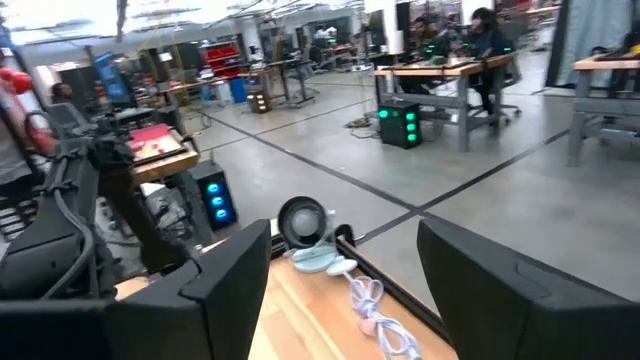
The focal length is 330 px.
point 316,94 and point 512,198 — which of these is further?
point 316,94

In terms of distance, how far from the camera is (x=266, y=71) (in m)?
6.071

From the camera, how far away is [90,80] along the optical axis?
4441 mm

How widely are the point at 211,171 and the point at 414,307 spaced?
228.6 cm

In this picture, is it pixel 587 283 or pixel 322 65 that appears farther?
pixel 322 65

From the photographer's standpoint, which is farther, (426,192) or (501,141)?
(501,141)

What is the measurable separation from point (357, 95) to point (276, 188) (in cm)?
334.4

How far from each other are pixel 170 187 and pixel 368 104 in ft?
11.620

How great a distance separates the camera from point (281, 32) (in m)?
5.770

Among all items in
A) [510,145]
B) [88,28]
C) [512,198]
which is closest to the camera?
[512,198]

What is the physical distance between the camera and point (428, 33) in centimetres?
364.9

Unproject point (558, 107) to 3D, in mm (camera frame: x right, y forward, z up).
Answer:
(3055, 4096, 891)

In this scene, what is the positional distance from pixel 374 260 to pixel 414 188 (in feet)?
3.314

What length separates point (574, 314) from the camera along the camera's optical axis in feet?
0.164

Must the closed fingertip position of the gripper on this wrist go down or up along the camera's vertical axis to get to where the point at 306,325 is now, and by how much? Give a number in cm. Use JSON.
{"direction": "down", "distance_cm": 26.2}

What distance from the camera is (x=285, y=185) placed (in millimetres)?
3345

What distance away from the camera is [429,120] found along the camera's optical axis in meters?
3.824

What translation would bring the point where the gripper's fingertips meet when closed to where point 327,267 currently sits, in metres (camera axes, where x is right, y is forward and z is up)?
(0.010, 0.639, -0.189)

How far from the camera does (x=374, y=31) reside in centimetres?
370.2

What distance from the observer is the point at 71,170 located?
0.395m

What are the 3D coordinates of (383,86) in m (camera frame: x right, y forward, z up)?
(0.791, 3.956, 1.110)

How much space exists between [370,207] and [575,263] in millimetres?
1359

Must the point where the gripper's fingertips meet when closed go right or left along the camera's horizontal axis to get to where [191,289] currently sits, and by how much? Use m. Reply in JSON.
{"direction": "left", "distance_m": 0.034}

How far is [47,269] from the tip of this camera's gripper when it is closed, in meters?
0.334

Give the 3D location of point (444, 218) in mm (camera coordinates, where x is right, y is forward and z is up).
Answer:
(912, 2346, -296)

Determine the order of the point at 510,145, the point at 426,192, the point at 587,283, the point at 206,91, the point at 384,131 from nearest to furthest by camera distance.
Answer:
the point at 587,283 < the point at 426,192 < the point at 510,145 < the point at 384,131 < the point at 206,91

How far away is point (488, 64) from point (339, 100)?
328.1 centimetres
